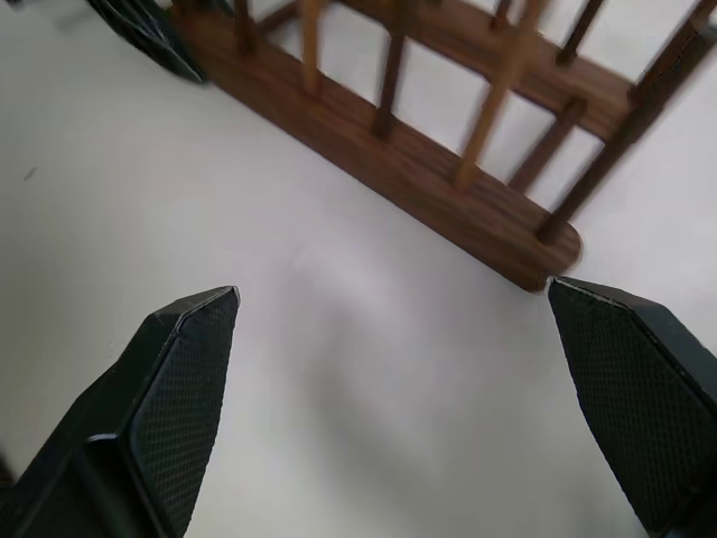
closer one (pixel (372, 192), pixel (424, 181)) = pixel (424, 181)
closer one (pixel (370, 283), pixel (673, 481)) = pixel (673, 481)
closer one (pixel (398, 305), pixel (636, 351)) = pixel (636, 351)
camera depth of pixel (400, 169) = 17.8 centimetres
